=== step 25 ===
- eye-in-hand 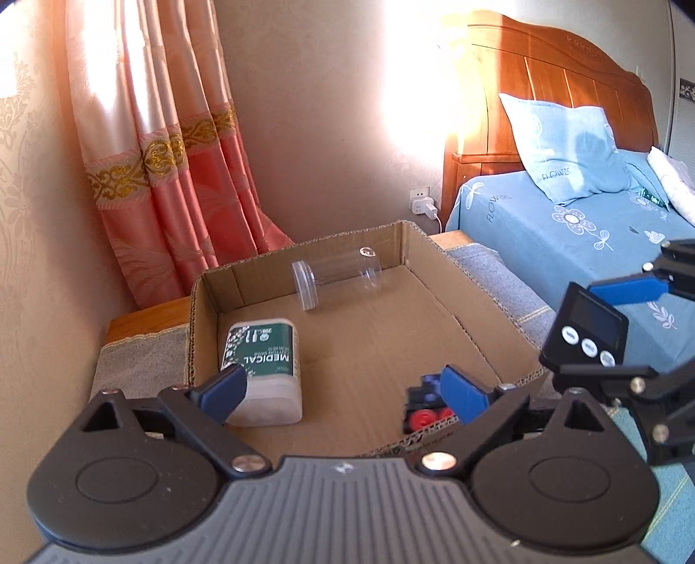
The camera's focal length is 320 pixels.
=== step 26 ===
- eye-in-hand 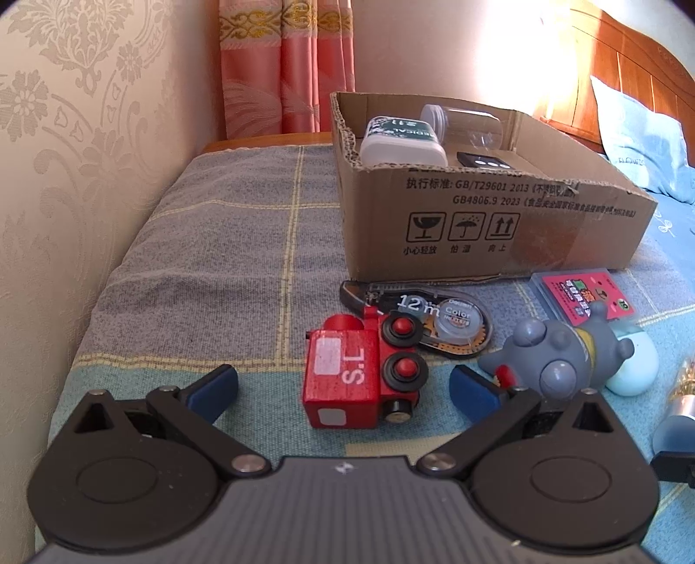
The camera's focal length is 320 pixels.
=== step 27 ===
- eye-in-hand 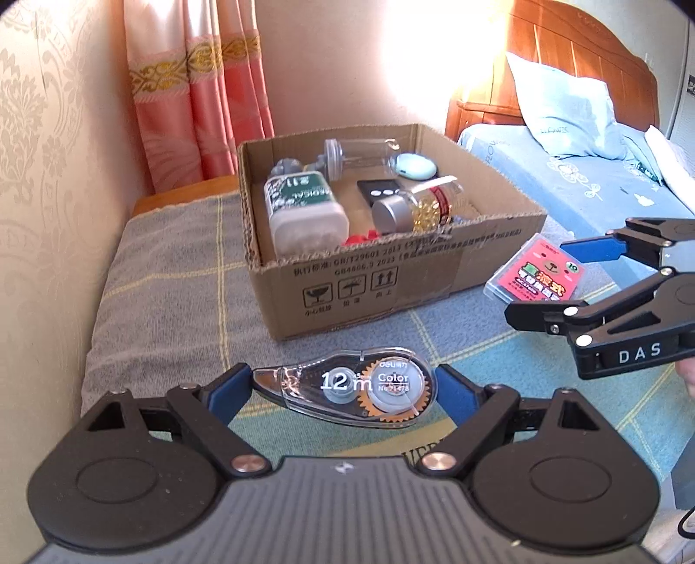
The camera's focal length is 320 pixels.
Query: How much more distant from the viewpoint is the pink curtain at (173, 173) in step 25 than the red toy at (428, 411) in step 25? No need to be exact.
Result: 7 inches
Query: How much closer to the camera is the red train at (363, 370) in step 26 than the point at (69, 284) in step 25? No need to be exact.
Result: 7 inches
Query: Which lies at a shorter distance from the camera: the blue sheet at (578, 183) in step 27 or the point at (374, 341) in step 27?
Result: the point at (374, 341) in step 27
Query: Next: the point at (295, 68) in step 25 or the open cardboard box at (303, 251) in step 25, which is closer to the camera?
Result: the open cardboard box at (303, 251) in step 25
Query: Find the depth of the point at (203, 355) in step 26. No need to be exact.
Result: 6 inches
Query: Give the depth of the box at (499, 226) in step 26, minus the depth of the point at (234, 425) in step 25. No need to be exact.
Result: -3 inches
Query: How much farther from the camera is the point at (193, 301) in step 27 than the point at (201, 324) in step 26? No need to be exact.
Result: 4 inches
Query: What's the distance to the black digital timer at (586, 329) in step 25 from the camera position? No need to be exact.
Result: 6 inches
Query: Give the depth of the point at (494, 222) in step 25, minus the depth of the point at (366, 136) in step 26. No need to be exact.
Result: 25 inches
